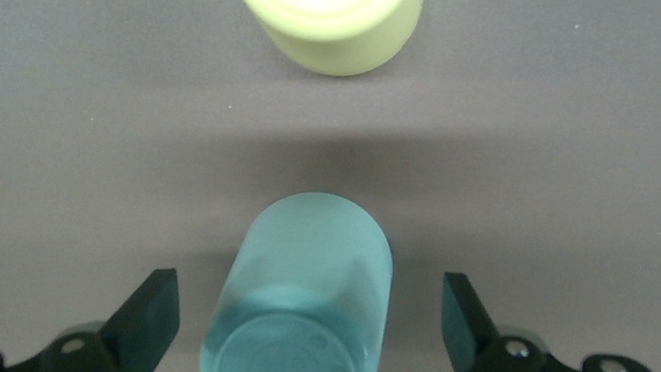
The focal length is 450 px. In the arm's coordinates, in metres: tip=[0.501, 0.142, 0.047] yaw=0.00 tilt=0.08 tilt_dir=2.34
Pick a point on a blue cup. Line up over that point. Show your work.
Blue cup: at (301, 310)
Going straight down, the gripper lands at: (314, 284)
Error right in the picture ≈ -0.001 m
Error up in the picture ≈ 0.006 m (measured parallel to the ground, though from here the point appears below the landing spot)
Picture right, in the arm's axes = (cos(yaw), sin(yaw)) = (cos(0.00), sin(0.00)) = (1.000, 0.000)
Picture up, in the arm's axes = (-sin(yaw), cos(yaw)) = (0.000, 1.000)
Move = error right × picture right + error up × picture up = -0.001 × (1.000, 0.000) + 0.006 × (0.000, 1.000) = (-0.001, 0.006) m
New position = tip + move = (0.501, 0.142) + (-0.001, 0.006) = (0.500, 0.148) m
Length of the move = √((-0.001)² + 0.006²) = 0.006 m
Lined up already (within 0.02 m)? 0.006 < 0.02, so yes
